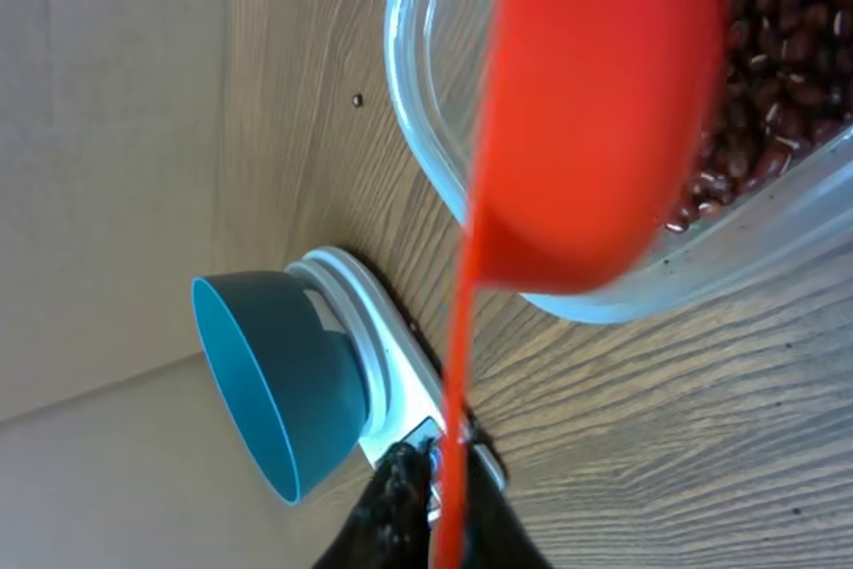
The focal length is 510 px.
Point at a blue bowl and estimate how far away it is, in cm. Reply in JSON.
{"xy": [285, 369], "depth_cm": 28.9}
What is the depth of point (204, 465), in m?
0.986
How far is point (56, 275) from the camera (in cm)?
61.2
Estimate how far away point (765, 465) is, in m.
0.185
